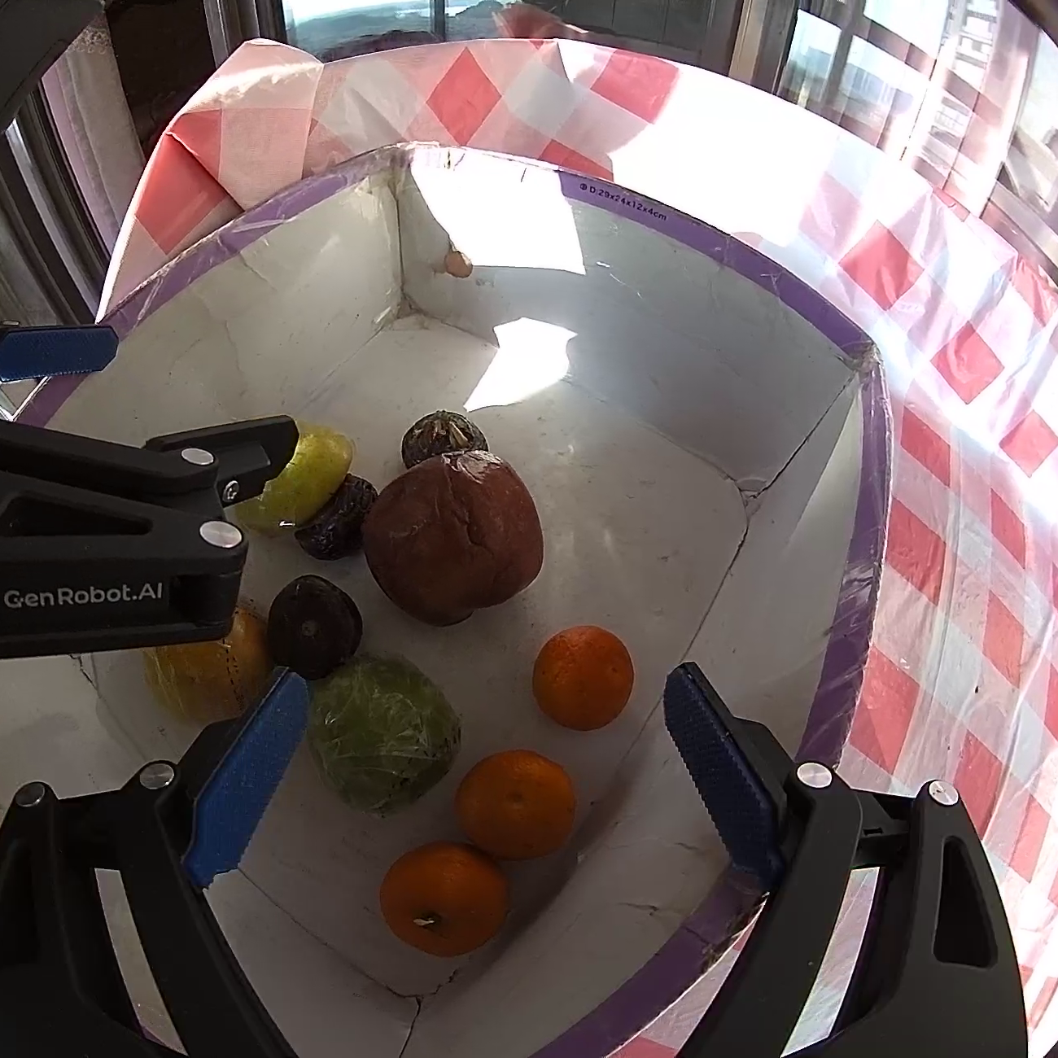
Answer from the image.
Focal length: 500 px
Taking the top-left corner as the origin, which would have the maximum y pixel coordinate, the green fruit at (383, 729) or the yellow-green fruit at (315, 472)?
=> the green fruit
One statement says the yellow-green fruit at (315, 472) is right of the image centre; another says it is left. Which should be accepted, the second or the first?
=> the second
